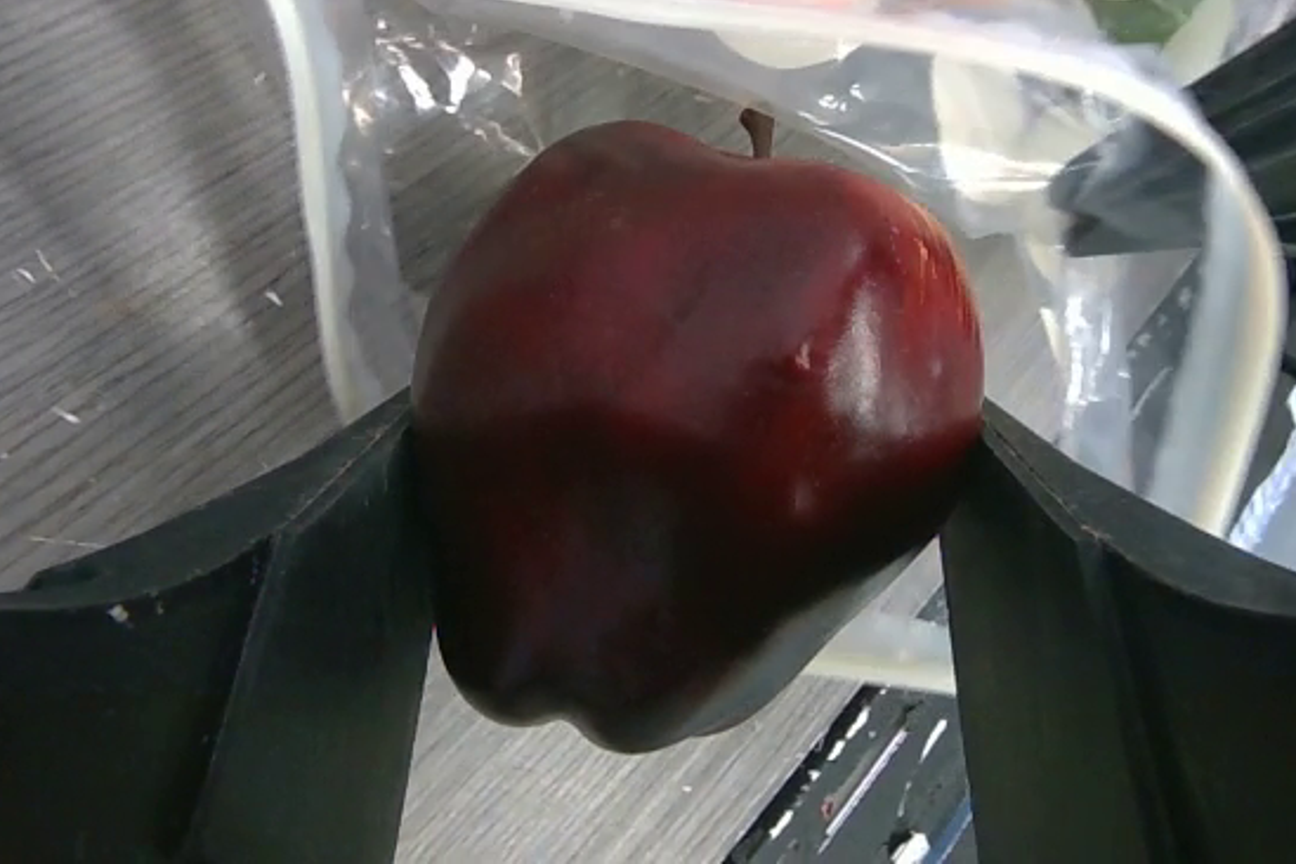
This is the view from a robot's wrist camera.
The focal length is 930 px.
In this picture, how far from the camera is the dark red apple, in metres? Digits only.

0.098

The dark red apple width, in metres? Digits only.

0.067

